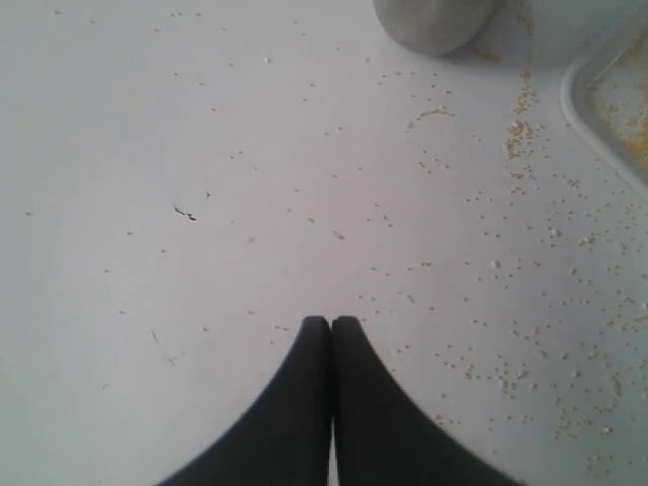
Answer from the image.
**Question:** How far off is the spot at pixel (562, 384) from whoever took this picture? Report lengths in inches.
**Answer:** 11.1

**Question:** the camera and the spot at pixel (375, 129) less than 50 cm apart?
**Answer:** Yep

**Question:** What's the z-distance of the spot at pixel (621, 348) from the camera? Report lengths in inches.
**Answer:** 11.4

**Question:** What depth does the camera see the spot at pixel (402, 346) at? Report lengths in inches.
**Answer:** 11.1

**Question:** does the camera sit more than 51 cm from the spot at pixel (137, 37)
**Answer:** Nope

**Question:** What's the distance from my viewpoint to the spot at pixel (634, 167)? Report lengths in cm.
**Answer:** 30.2

